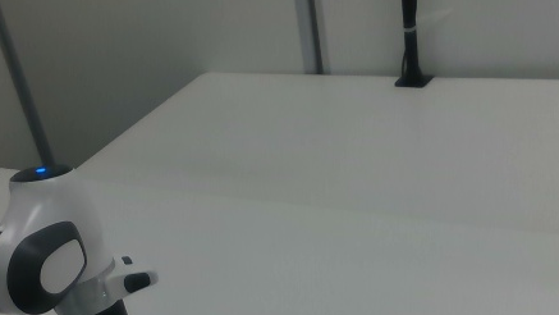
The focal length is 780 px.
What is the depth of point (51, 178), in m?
0.849
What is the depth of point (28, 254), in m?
0.800
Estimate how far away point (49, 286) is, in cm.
81.7
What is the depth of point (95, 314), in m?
0.954
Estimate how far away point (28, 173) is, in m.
0.865
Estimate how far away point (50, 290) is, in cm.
81.9
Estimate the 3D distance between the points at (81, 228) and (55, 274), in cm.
7.6
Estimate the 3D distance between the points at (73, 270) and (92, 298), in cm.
7.7
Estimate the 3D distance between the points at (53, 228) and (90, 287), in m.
0.102
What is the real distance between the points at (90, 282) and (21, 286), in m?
0.120
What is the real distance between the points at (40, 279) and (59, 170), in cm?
13.1
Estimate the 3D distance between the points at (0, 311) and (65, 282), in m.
0.075
